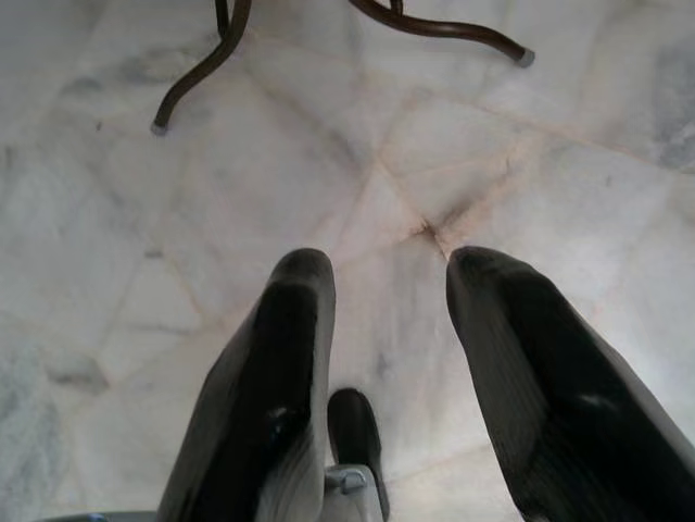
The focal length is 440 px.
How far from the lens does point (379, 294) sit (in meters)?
0.686

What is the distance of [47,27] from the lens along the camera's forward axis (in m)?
0.889

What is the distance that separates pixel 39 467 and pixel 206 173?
57.2 centimetres

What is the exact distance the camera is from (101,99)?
856 mm

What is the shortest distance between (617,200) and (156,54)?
863mm

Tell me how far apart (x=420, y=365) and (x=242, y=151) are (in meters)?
0.485

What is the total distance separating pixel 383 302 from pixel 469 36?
414 mm

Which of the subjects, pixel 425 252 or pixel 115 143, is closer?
pixel 425 252

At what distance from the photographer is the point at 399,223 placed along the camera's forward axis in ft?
2.297

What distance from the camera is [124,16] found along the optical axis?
34.20 inches

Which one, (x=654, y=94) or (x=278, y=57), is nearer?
(x=654, y=94)

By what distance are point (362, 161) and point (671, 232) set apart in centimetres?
47.5

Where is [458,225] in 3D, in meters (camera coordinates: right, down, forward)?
(0.172, -0.052, 0.684)

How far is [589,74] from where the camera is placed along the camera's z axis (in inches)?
27.34

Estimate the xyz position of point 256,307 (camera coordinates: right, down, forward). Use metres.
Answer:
(-0.016, 0.009, 0.078)

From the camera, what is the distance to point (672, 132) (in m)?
0.660

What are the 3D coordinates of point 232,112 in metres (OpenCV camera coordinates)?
(-0.217, -0.275, 0.819)

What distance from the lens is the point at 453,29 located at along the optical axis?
2.030 ft

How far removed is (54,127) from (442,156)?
0.758 m

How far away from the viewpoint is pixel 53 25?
34.94 inches
